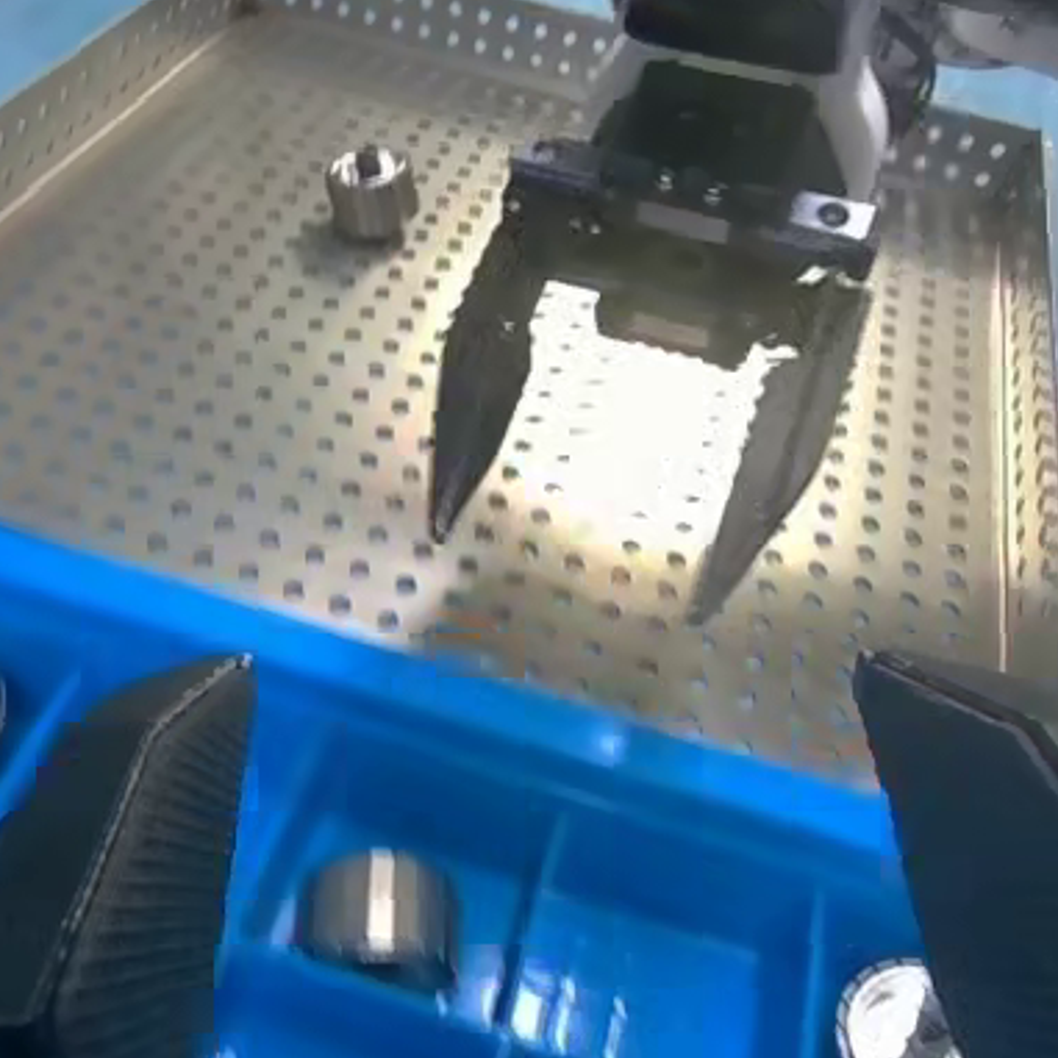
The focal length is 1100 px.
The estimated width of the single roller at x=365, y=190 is 0.033 metres.
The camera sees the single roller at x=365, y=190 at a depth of 0.415 metres.
